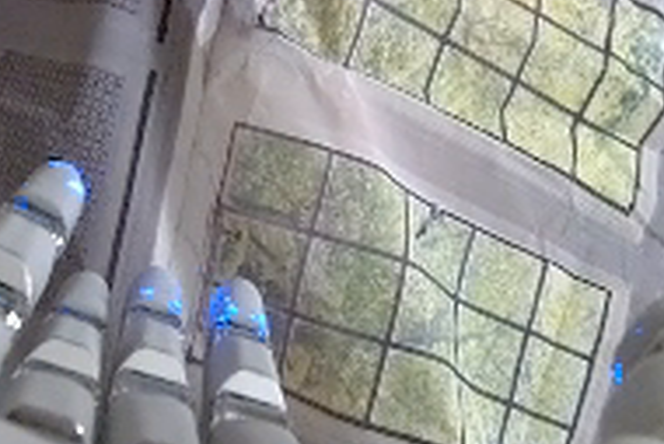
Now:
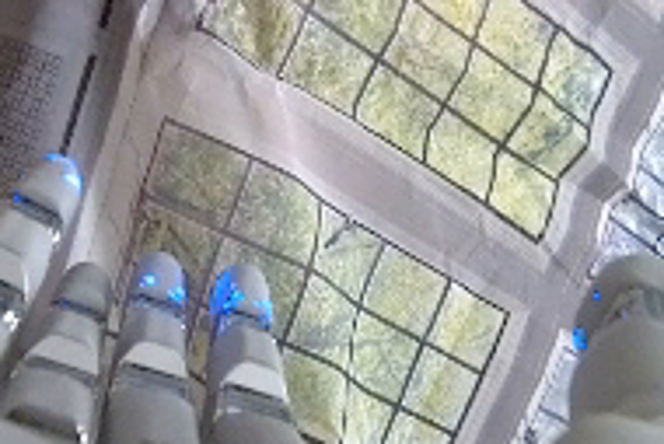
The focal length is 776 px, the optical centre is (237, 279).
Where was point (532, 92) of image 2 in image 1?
[603, 58]
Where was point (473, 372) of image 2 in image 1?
[582, 359]
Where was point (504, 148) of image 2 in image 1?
[581, 119]
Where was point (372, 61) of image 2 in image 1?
[438, 42]
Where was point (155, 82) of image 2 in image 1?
[221, 88]
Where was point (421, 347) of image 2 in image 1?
[525, 337]
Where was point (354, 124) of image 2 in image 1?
[429, 107]
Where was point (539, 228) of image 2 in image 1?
[629, 199]
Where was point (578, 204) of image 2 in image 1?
[663, 170]
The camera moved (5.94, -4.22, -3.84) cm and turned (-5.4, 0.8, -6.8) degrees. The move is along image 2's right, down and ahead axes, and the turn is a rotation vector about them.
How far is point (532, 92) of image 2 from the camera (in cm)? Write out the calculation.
Same point in image 1: (603, 58)
Lens distortion: small, but non-square pixels can throw off triangulation
Estimated depth ≈ 65.3 cm
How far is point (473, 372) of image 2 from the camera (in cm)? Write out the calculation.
Same point in image 1: (582, 359)
Lens distortion: small, but non-square pixels can throw off triangulation
Estimated depth ≈ 66.6 cm
